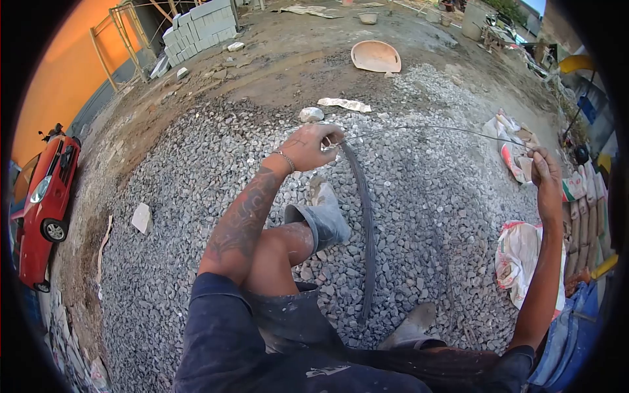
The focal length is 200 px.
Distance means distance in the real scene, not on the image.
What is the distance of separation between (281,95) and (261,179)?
1173 millimetres

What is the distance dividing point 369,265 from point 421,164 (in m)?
0.563

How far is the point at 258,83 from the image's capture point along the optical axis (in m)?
1.311

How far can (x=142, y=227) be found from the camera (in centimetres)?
76.8

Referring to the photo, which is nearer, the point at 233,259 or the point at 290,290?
the point at 233,259

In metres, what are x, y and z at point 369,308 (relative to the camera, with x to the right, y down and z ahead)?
(0.173, 0.344, 0.575)

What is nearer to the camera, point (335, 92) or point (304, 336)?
point (304, 336)

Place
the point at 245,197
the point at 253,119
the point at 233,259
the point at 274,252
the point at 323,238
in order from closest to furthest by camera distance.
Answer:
the point at 233,259, the point at 245,197, the point at 274,252, the point at 323,238, the point at 253,119

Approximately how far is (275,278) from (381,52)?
174.1cm

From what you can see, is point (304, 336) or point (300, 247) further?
point (300, 247)

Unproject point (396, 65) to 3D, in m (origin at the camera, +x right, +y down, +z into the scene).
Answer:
(0.609, -1.043, 1.181)

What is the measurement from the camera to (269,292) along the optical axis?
303 millimetres

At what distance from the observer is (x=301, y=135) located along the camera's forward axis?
0.325 m

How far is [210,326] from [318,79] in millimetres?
1498

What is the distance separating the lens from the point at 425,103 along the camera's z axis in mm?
1092

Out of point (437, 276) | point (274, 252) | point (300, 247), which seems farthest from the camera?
point (437, 276)

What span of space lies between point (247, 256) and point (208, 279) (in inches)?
2.75

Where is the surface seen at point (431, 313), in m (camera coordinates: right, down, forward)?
(0.392, 0.380, 0.531)

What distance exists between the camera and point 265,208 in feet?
0.991

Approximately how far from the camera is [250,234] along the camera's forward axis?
0.281m

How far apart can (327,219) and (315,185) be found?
17.6 centimetres

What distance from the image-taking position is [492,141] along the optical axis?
860 millimetres

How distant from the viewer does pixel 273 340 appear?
0.308 metres
